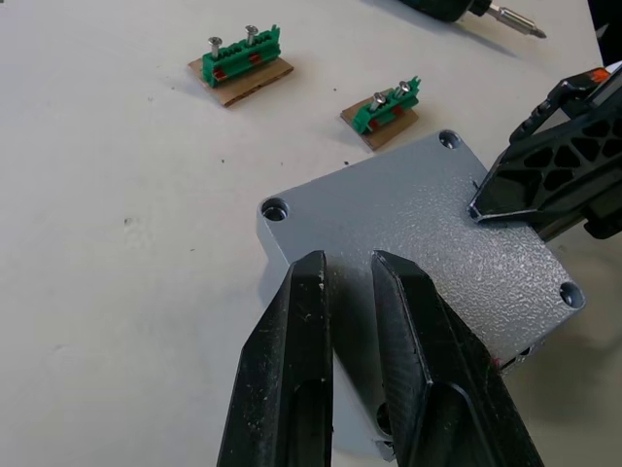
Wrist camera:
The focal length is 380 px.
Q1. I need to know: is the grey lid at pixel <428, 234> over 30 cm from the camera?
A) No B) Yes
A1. A)

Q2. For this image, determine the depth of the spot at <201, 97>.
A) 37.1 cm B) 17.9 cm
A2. B)

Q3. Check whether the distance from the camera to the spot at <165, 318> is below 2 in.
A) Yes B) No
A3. B)

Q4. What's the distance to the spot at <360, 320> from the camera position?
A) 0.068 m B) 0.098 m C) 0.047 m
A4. B)

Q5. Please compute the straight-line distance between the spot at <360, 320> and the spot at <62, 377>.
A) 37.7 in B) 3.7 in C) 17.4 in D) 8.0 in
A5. B)

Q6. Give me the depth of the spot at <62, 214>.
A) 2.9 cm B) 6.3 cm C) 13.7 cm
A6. C)

